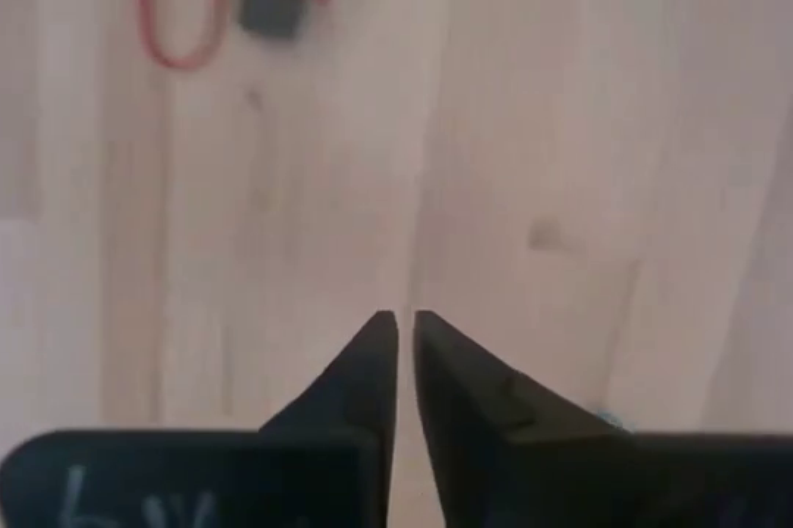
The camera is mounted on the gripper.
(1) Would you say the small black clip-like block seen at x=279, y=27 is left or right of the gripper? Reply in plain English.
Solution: Left, judging by the image.
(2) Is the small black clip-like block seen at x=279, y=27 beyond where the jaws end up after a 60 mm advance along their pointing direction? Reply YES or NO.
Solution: YES
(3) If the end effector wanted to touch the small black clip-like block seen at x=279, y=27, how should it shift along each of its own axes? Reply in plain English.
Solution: It's 35 mm left, 74 mm up and 89 mm forward in the gripper's frame.
